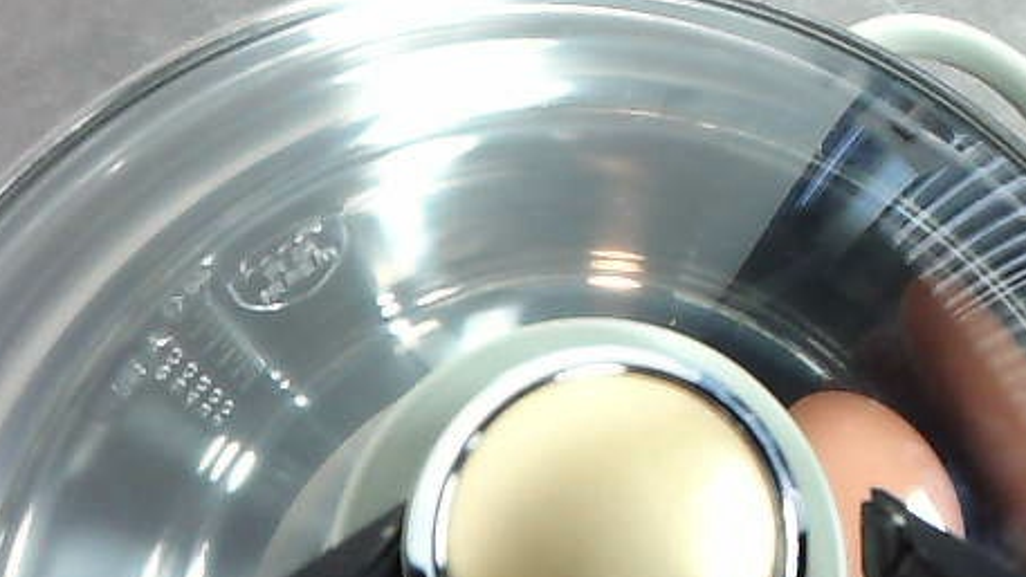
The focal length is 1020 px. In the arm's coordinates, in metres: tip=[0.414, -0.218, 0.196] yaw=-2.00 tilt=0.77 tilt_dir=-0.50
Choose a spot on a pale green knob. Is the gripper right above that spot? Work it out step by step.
Pale green knob: pixel (614, 537)
Where the gripper would land: (646, 530)
Gap right in the image ≈ -0.005 m
Gap up in the image ≈ -0.004 m
Image right, in the arm's axes = (cos(yaw), sin(yaw)) = (cos(-2.00), sin(-2.00)) = (-0.416, -0.909)
Image up, in the arm's axes = (-sin(yaw), cos(yaw)) = (0.909, -0.416)
Move = gap right × image right + gap up × image up = -0.005 × (-0.416, -0.909) + (-0.004) × (0.909, -0.416) = (-0.002, 0.006) m
New position = tip + move = (0.414, -0.218) + (-0.002, 0.006) = (0.412, -0.212) m
Length of the move = √((-0.002)² + 0.006²) = 0.006 m
Lined up (within 0.02 m)? 0.006 < 0.02, so yes
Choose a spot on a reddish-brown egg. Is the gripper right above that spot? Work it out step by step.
Reddish-brown egg: pixel (883, 461)
Where the gripper would land: (646, 530)
Gap right in the image ≈ 0.063 m
Gap up in the image ≈ 0.039 m
Image right, in the arm's axes = (cos(yaw), sin(yaw)) = (cos(-2.00), sin(-2.00)) = (-0.416, -0.909)
Image up, in the arm's axes = (-sin(yaw), cos(yaw)) = (0.909, -0.416)
Move = gap right × image right + gap up × image up = 0.063 × (-0.416, -0.909) + 0.039 × (0.909, -0.416) = (0.009, -0.073) m
New position = tip + move = (0.414, -0.218) + (0.009, -0.073) = (0.423, -0.291) m
Length of the move = √(0.009² + (-0.073)²) = 0.074 m
Lined up (within 0.02 m)? 0.074 ≥ 0.02, so no
